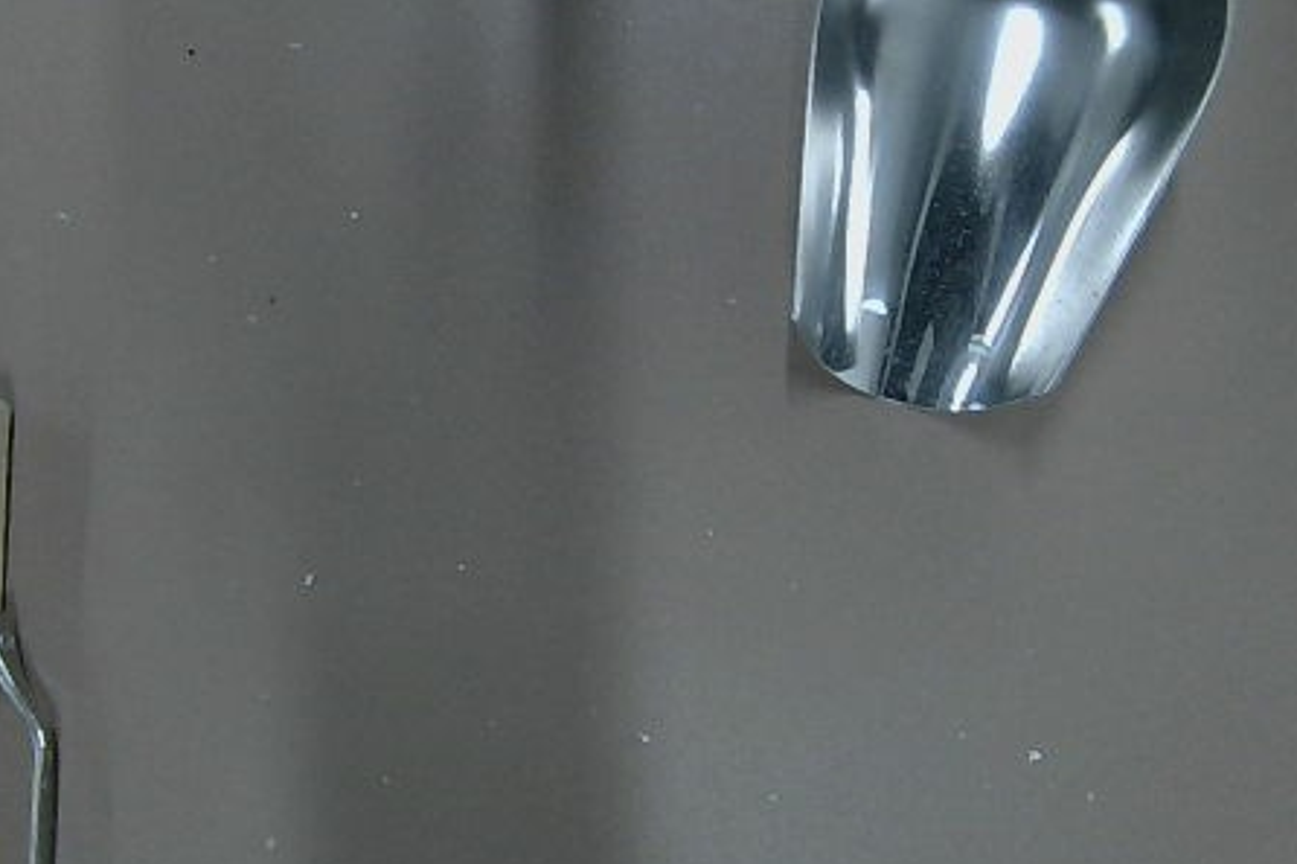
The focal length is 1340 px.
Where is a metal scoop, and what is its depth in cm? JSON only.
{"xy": [1022, 7], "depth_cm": 33.2}
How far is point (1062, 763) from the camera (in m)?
0.354
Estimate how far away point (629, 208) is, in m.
0.373
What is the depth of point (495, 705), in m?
0.369
